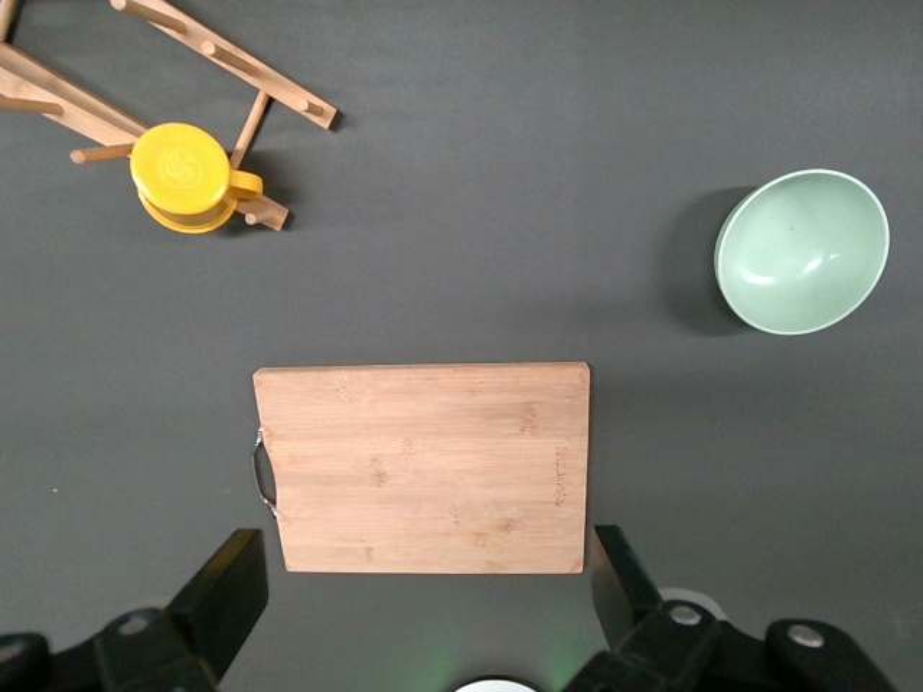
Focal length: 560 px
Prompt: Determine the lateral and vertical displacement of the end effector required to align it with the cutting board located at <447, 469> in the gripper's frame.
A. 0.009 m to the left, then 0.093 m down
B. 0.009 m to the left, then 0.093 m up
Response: A. 0.009 m to the left, then 0.093 m down

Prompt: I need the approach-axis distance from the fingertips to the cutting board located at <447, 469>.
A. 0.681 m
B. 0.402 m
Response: B. 0.402 m

